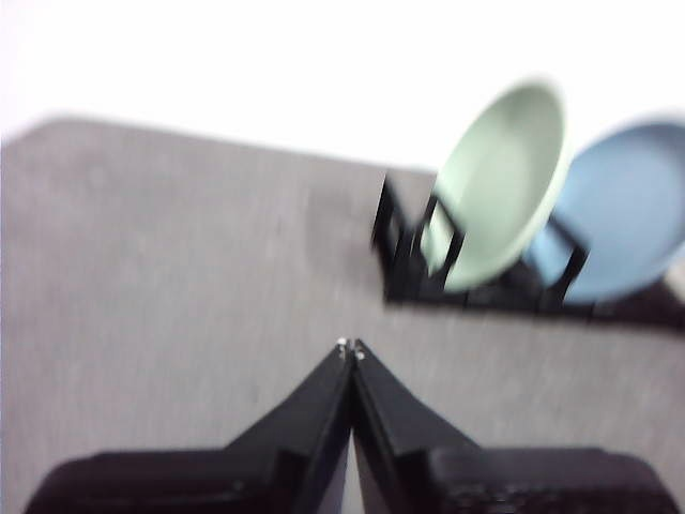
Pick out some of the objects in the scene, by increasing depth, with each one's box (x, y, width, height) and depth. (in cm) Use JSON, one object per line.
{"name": "black dish rack", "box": [372, 176, 313, 155], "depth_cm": 42.5}
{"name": "light green plate", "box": [421, 82, 147, 209], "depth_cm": 47.0}
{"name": "blue plate", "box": [526, 123, 159, 181], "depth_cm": 48.8}

